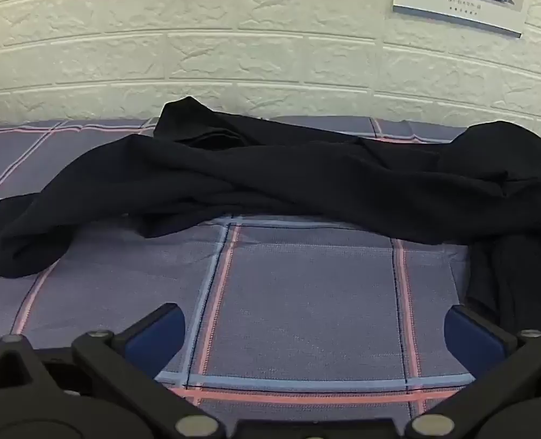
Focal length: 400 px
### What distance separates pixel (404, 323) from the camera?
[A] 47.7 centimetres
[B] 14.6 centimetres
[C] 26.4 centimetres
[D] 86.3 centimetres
C

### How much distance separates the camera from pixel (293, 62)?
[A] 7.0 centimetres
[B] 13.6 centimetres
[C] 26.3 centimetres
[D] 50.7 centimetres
D

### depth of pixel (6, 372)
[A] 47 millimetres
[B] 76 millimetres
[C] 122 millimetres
B

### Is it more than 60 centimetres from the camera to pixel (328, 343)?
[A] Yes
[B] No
B

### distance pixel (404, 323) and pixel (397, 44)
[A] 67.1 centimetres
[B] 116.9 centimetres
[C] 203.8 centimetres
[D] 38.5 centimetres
D

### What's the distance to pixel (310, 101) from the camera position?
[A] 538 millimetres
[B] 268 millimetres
A

